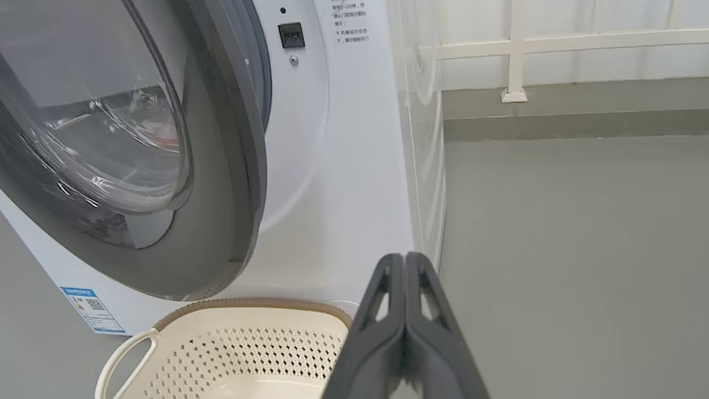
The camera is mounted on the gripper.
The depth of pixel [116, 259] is 20.1 in.
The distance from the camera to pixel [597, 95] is 47.0 in.
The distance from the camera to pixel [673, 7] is 41.4 in.
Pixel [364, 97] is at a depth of 16.1 in.
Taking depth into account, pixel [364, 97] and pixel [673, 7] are 45.0 in apart.
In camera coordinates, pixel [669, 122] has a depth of 43.1 in.
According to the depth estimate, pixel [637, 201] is 33.0 in from the camera.
